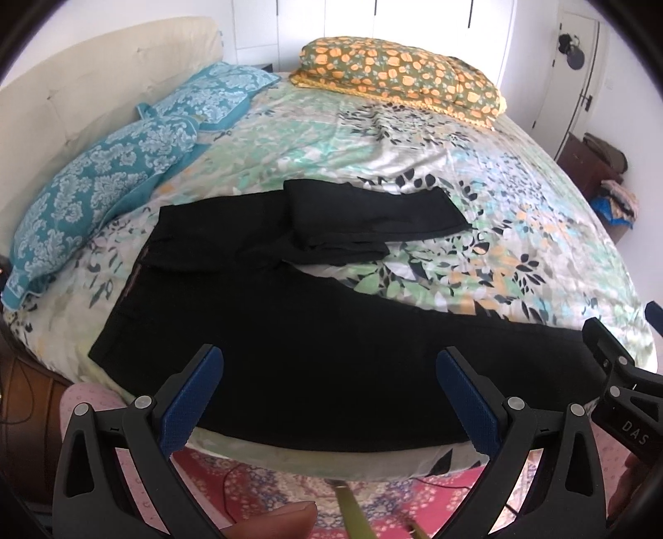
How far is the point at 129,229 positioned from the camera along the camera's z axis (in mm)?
427

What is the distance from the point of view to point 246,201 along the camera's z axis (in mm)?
467

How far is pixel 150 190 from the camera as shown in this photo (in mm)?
484

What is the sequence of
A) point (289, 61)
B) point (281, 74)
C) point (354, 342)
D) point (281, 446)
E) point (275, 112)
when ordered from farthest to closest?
1. point (289, 61)
2. point (281, 74)
3. point (275, 112)
4. point (354, 342)
5. point (281, 446)

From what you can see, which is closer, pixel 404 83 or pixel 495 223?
pixel 495 223

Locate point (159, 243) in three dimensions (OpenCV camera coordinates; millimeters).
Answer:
(-301, -56, 383)

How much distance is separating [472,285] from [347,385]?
10.01 inches

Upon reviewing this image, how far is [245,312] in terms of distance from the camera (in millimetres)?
318

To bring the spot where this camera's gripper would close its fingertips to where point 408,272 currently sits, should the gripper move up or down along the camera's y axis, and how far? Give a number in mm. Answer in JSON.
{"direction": "up", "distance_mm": 38}

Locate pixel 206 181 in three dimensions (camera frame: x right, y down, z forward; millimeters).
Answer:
(-284, -216, 521)

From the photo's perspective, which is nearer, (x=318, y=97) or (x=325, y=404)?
(x=325, y=404)

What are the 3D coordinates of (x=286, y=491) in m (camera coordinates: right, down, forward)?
(-0.087, 0.448, 0.384)

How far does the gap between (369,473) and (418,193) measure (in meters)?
0.508

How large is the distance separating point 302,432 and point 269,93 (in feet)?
4.076

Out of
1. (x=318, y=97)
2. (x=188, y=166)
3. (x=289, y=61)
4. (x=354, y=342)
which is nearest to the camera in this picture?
(x=354, y=342)

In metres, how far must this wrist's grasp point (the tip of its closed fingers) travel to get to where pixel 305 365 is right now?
0.169

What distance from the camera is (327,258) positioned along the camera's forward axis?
0.376m

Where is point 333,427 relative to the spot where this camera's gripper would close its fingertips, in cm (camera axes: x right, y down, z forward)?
(0.6, 12.9, 11.1)

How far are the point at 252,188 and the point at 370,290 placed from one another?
0.334 metres

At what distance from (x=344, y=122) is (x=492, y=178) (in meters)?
0.495

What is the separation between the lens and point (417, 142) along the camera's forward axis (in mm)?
658

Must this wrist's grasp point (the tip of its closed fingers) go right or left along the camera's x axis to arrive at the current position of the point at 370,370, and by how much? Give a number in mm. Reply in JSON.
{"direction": "right", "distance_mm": 50}

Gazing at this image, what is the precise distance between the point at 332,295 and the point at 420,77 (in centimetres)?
98.9

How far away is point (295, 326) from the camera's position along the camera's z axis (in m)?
0.311

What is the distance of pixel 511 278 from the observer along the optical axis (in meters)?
0.376

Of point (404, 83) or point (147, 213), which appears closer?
point (147, 213)

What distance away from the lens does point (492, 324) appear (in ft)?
1.045
